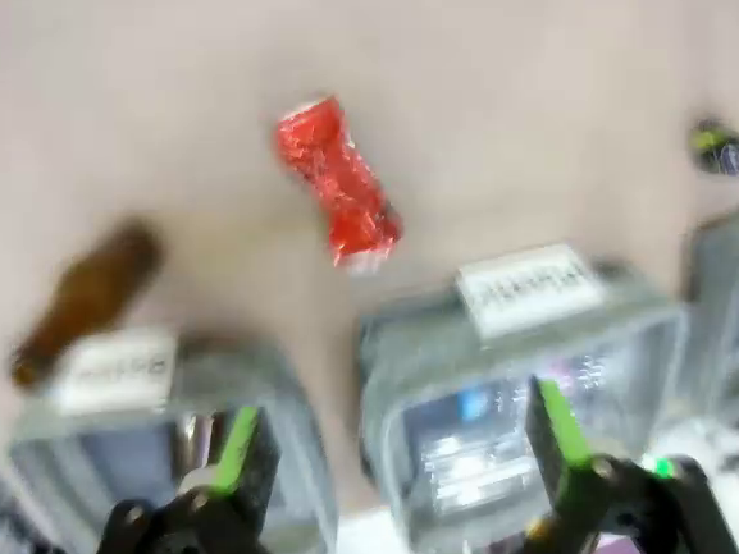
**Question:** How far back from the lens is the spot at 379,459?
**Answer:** 12.7 in.

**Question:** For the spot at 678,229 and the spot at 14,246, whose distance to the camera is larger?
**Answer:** The spot at 678,229.

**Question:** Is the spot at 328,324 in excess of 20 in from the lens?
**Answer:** No.

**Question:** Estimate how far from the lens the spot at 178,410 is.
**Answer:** 12.4 in.

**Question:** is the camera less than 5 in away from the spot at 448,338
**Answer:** No.

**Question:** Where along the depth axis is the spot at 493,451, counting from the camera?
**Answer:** 18.2 in.

